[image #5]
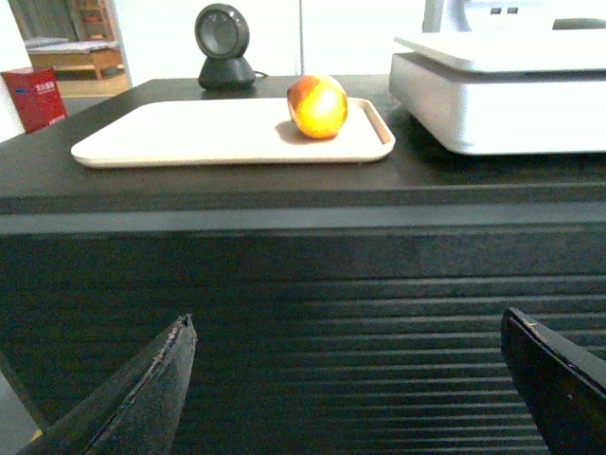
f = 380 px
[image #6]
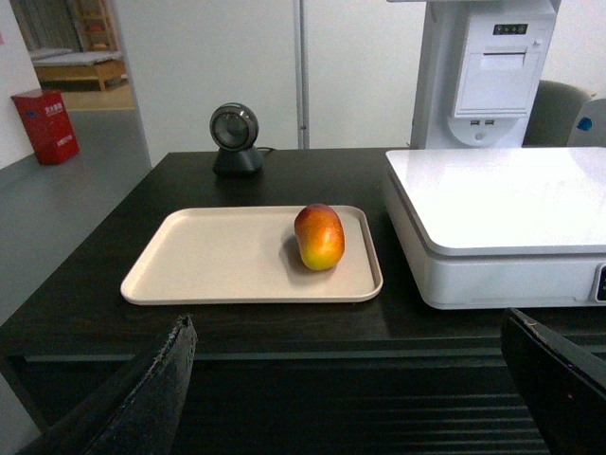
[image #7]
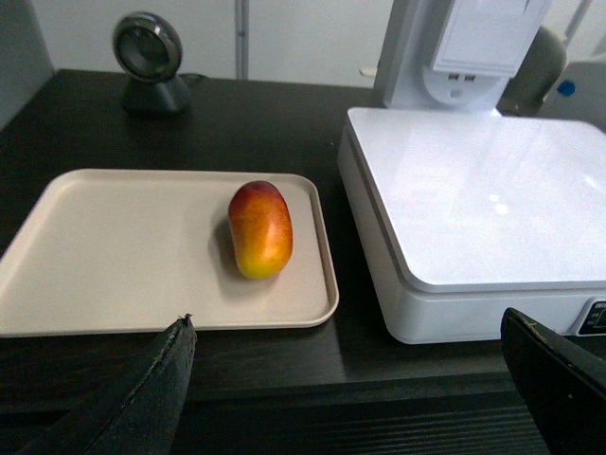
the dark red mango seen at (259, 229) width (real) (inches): 2.2
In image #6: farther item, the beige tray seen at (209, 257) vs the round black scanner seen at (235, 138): round black scanner
